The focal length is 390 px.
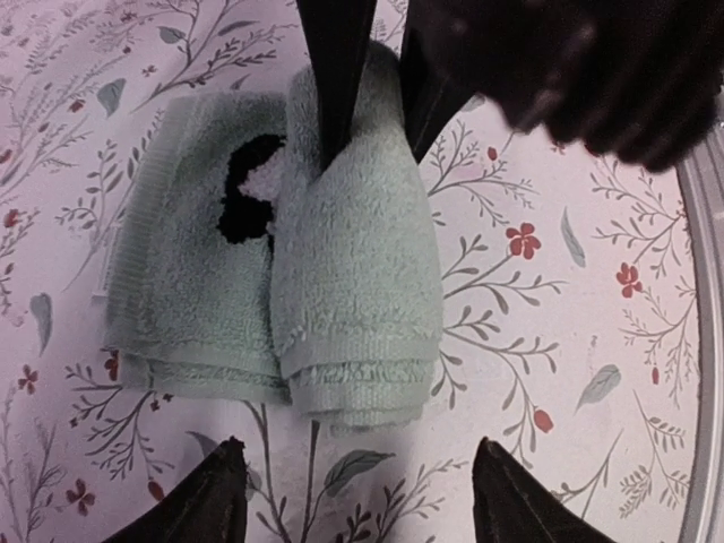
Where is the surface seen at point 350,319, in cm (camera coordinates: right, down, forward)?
(-0.2, 1.3, 9.5)

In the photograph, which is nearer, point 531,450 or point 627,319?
point 531,450

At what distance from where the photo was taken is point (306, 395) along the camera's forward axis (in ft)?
0.32

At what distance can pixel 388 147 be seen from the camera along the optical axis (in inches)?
4.55

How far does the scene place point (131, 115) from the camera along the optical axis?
0.563ft

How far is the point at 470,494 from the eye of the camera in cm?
12.0

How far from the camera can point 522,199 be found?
170 millimetres

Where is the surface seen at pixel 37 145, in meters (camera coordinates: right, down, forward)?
(-0.185, -0.069, 0.161)

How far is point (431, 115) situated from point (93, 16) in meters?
0.29

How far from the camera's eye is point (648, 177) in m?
0.19

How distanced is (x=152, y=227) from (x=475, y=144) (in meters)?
0.15

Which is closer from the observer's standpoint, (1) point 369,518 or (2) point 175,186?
(1) point 369,518

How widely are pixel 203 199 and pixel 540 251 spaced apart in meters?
0.15

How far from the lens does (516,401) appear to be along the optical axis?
0.13 meters

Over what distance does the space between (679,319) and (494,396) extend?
0.12m

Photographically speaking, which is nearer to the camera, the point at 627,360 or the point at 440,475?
the point at 440,475

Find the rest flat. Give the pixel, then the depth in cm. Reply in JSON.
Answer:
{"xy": [188, 283], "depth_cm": 13.4}

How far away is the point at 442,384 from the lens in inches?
5.31
